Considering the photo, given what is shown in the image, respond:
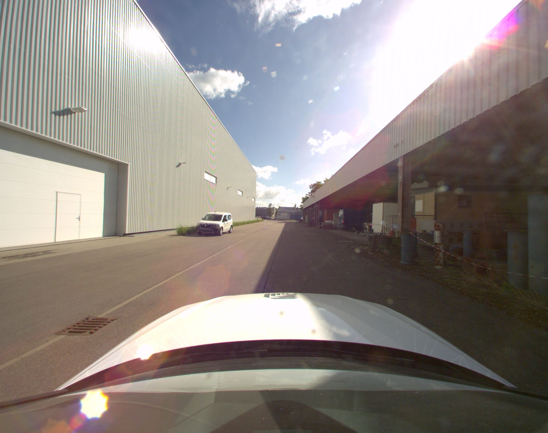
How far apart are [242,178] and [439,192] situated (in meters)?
37.7

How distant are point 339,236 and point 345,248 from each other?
5.64m

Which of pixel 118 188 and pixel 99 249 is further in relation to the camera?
pixel 118 188

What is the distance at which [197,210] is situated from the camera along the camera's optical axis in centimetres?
2236

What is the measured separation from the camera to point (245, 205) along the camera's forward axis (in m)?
47.0

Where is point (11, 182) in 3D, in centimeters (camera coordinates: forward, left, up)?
(778, 1013, 124)

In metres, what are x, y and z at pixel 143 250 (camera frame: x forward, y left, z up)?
(8.73, 5.73, -1.46)

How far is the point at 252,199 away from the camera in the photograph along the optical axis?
57.8 metres

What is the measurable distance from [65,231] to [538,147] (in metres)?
22.9

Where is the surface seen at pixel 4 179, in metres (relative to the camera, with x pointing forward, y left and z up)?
(7.59, 10.13, 1.31)

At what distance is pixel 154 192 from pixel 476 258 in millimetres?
17571

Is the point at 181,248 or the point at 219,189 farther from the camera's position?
the point at 219,189

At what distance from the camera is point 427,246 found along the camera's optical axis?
296 inches

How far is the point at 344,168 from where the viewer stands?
647 inches

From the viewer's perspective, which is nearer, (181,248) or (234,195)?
(181,248)

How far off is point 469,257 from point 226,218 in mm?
14960

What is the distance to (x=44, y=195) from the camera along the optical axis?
8.86 meters

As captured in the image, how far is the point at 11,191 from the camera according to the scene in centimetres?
777

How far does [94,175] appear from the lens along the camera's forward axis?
1110 cm

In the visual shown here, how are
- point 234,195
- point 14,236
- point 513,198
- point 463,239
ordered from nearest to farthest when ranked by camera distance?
point 463,239 → point 14,236 → point 513,198 → point 234,195

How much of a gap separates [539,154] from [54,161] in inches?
930

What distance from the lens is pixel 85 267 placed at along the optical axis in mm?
5861

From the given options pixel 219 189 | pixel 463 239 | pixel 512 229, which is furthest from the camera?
pixel 219 189
